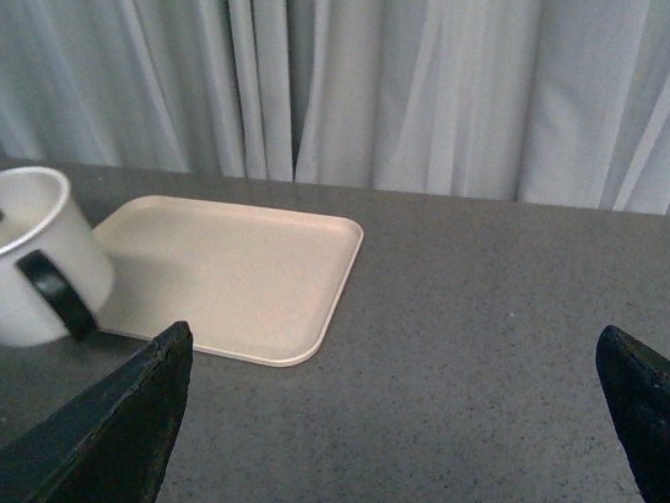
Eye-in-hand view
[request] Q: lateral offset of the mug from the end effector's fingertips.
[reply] left: 20.9 cm
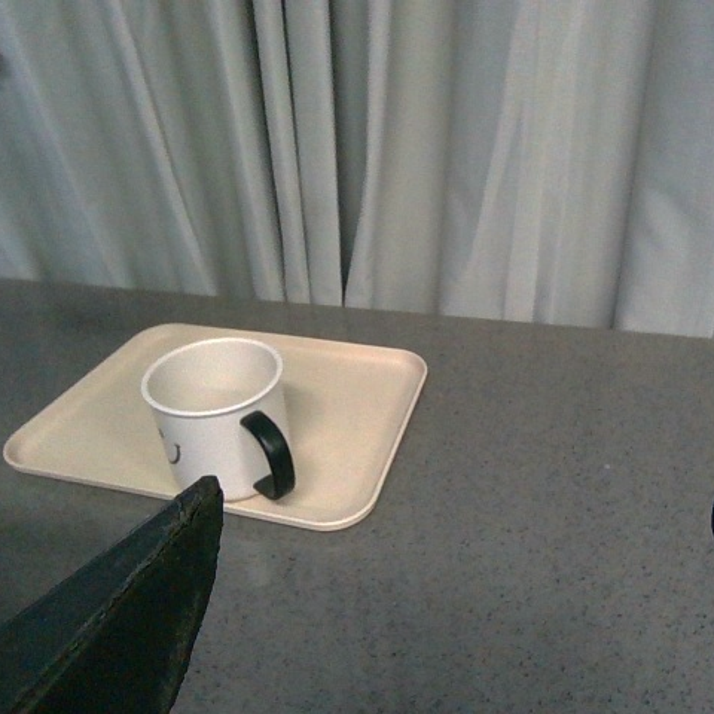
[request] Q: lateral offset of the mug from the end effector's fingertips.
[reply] left: 17.1 cm
